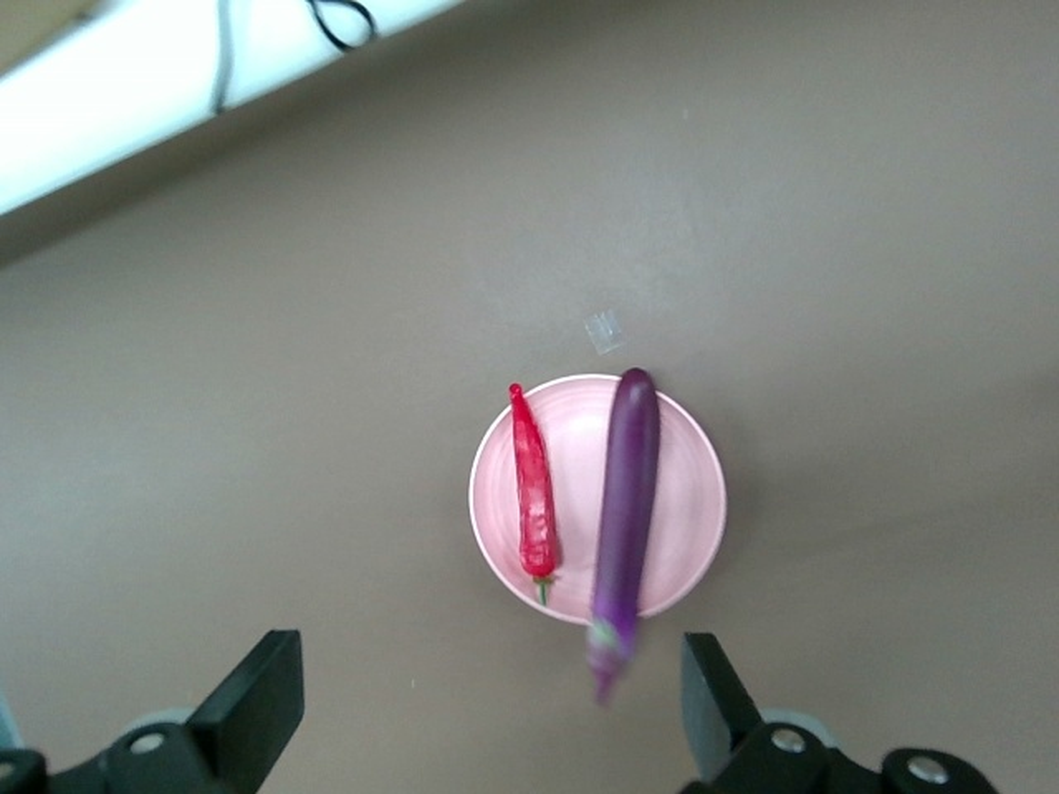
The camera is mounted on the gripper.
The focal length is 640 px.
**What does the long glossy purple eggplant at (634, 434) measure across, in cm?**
3.5 cm.

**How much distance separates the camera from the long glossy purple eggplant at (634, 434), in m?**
0.461 m.

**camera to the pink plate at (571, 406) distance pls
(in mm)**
500 mm.

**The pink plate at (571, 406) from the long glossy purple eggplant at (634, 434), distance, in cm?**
6.1 cm.

